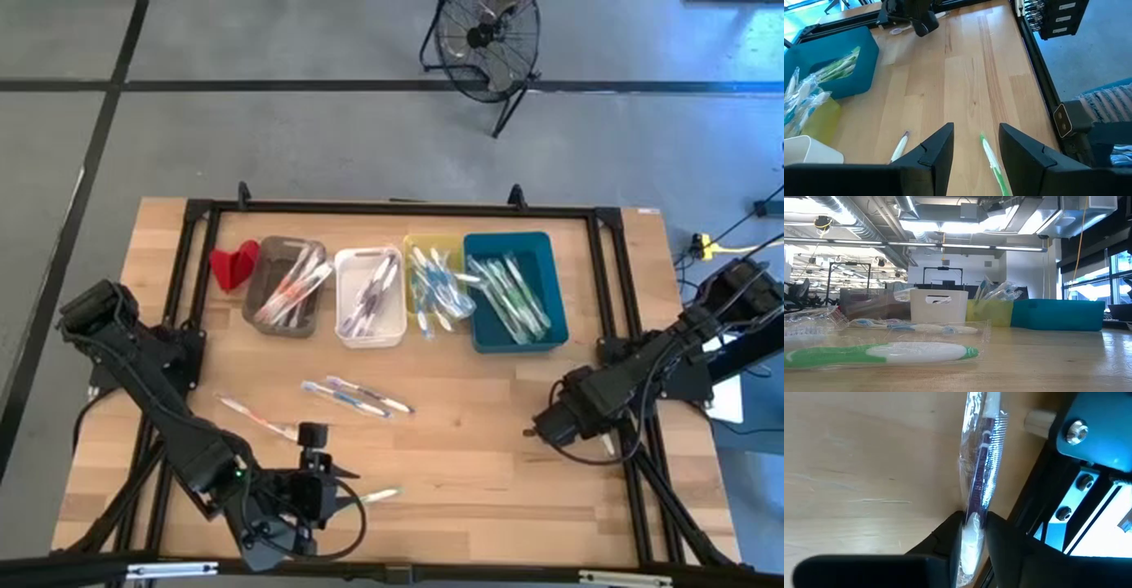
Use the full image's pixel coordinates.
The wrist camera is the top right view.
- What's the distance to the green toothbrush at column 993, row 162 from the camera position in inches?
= 11
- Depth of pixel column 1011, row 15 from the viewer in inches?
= 19
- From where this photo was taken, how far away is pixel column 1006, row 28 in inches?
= 18
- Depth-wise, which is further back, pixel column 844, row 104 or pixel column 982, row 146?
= pixel column 844, row 104
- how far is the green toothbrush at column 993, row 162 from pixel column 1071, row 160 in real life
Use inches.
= 9
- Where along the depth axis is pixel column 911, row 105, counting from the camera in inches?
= 15
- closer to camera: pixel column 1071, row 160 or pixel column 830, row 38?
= pixel column 1071, row 160
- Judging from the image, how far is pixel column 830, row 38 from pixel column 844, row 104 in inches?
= 8
